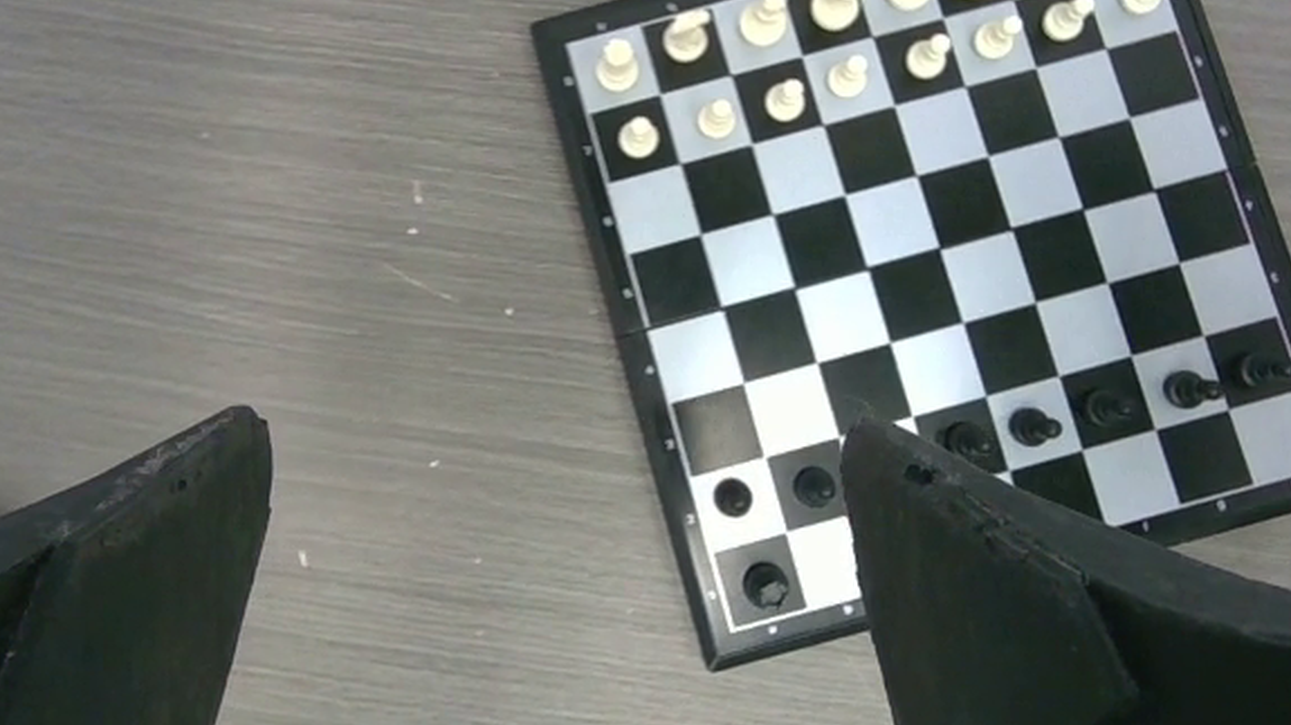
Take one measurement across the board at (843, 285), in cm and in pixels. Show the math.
Real size ≈ 28.0 cm
Edges: (618, 348), (1259, 171)
Size in the image = √((1259 - 618)² + (348 - 171)²) = 665 px
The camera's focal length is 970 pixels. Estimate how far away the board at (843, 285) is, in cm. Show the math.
Depth = focal length × real size / size in the image = 970 × 28.0 / 665 = 40.8 cm
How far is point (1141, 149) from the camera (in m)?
0.41
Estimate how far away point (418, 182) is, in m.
0.43
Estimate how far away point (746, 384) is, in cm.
40.2
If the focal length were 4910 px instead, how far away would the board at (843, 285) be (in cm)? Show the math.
Depth = focal length × real size / size in the image = 4910 × 28.0 / 665 = 206.7 cm
